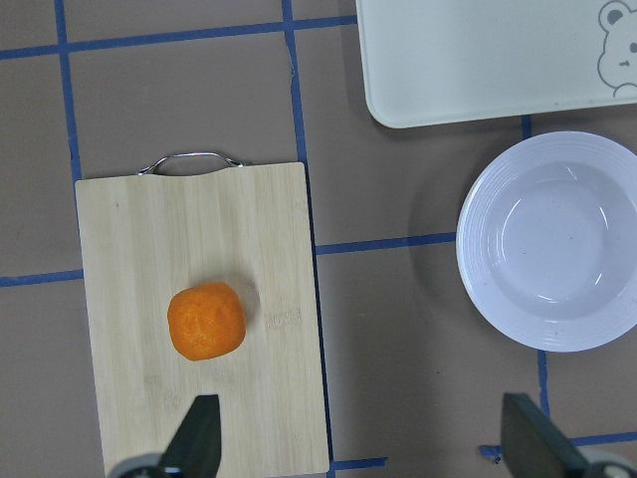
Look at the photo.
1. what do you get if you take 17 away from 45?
45 minus 17 is 28.
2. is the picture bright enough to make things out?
yes, it's lit well enough
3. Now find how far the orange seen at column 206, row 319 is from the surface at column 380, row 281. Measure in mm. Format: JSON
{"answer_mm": 185}
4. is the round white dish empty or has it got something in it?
it's empty.
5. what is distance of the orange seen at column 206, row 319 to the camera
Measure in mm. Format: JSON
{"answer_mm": 429}
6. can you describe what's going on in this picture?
it's a view from above of a grey surface marked with blue lines. a round orange thing sits on a pale wooden board with a metal handle, with a white round dish and a white tray with a bear drawing on the right. dark gripper fingers poke in at the bottom.
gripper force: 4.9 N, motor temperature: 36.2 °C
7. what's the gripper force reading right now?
4.9 N
